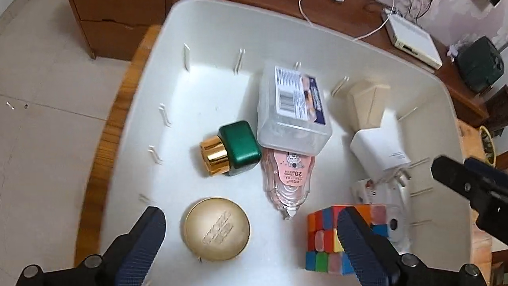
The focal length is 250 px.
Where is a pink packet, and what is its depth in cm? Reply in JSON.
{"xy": [290, 180], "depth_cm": 20.7}
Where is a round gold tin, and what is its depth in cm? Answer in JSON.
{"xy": [216, 228], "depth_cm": 18.0}
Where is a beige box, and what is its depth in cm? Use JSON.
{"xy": [368, 104], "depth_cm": 22.6}
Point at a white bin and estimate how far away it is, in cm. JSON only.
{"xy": [176, 28], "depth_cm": 17.6}
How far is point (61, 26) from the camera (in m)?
0.95
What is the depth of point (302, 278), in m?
0.19
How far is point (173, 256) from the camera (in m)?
0.18
